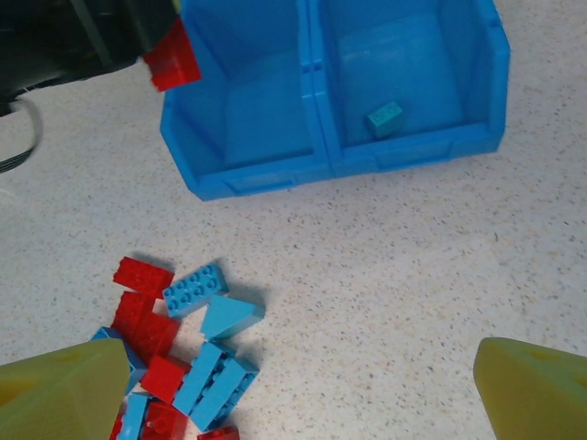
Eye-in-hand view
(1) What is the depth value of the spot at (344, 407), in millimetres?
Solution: About 310 mm.
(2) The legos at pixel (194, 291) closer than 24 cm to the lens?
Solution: no
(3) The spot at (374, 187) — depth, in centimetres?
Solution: The depth is 37.9 cm.
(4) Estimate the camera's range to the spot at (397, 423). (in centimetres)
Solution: 29.4 cm from the camera.
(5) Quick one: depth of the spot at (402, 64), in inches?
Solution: 16.7 in.
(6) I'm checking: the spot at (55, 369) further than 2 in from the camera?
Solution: yes
